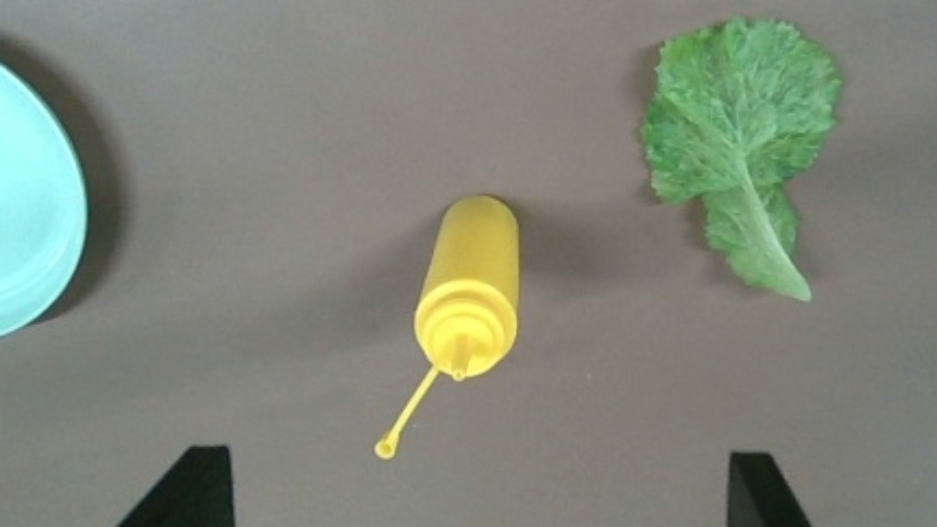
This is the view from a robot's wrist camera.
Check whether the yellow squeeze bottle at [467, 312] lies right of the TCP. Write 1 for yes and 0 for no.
0
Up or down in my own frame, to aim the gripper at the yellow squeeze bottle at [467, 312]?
down
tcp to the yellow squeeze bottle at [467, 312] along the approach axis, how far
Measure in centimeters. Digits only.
21.6
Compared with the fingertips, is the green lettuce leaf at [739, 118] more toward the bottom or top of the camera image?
top
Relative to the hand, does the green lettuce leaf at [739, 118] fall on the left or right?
right
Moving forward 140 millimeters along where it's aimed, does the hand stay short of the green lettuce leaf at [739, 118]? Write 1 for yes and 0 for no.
1
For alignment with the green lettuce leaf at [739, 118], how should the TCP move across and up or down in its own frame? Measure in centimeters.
right by 12.7, up by 4.9
